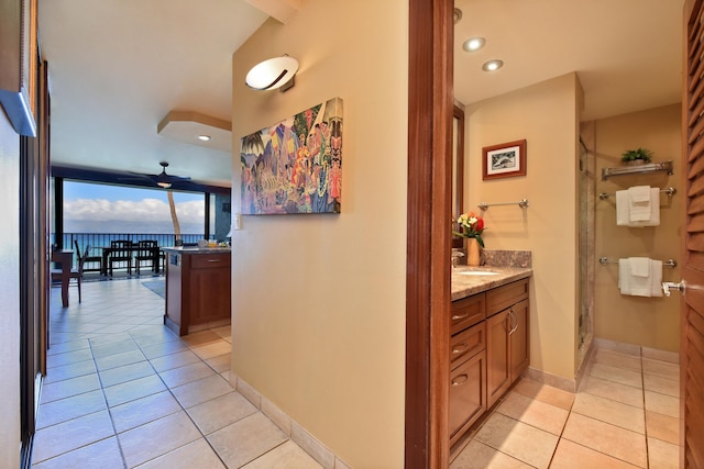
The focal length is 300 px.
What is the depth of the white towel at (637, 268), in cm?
264.6
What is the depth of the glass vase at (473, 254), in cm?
247.9
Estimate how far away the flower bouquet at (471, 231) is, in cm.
241.4
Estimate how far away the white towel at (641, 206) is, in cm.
260.7
